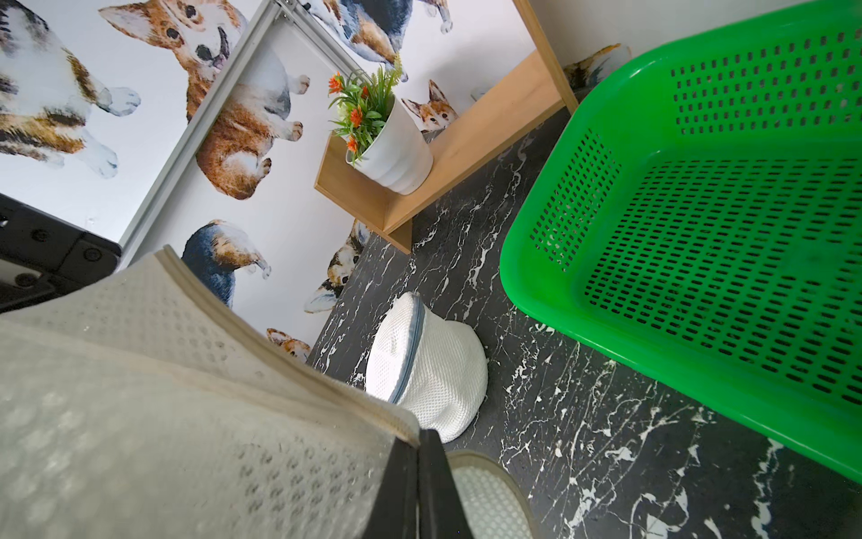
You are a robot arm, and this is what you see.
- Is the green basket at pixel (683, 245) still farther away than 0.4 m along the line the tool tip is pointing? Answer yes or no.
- no
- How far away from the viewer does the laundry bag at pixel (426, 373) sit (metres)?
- 0.327 m
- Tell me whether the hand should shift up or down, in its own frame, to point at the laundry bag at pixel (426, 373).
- down
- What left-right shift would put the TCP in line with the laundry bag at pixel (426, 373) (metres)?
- right: 0.007 m
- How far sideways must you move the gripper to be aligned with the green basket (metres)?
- right: 0.250 m
